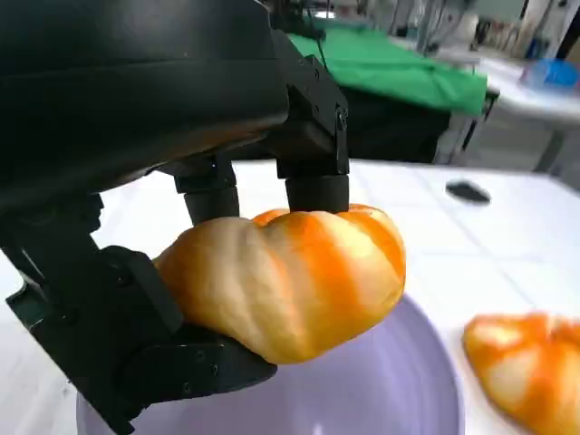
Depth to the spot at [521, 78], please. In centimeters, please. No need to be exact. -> ~97 centimeters
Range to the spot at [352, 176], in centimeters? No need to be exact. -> ~47 centimeters
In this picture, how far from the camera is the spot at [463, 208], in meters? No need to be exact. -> ~0.44 meters
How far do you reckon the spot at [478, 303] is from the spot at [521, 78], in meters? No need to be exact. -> ~0.94 meters
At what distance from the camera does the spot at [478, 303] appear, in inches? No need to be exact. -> ~12 inches
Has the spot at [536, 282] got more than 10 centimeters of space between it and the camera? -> yep
